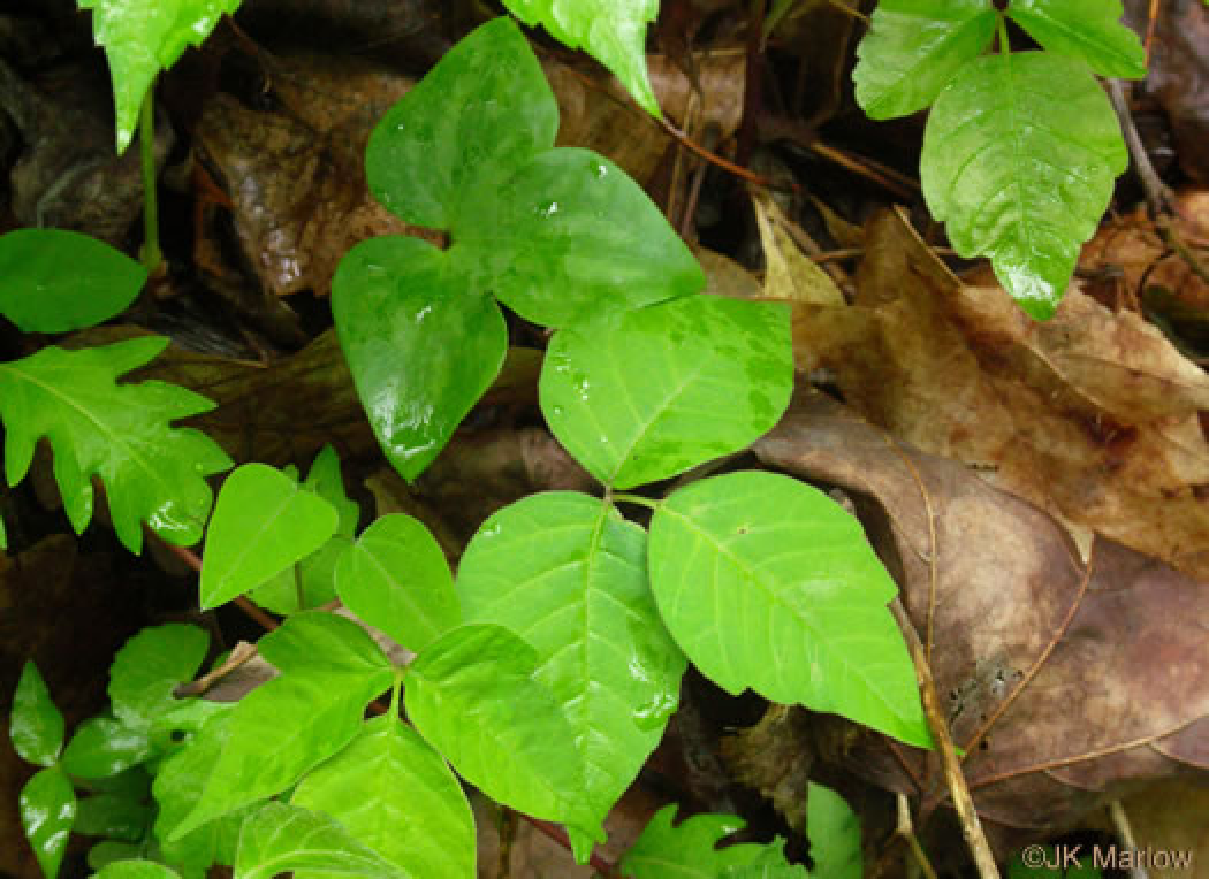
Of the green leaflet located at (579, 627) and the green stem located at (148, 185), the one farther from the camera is the green stem.
